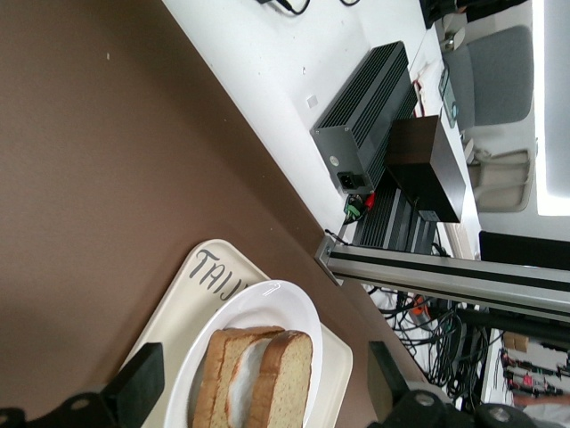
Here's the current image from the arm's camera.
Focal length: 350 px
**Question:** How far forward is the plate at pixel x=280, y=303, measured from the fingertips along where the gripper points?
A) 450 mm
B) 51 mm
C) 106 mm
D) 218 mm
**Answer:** D) 218 mm

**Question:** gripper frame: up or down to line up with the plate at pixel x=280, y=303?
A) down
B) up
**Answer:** A) down

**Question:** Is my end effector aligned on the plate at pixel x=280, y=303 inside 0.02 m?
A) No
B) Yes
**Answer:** A) No

